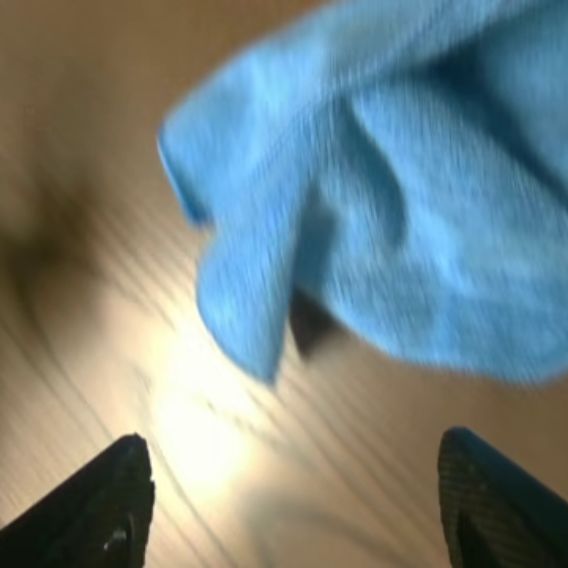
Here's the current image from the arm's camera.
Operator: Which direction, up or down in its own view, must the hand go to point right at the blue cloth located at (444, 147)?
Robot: Go up to aim at the blue cloth.
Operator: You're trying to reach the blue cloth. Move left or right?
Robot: Looks like right.
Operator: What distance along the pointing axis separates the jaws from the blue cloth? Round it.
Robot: About 13 centimeters, forward only.
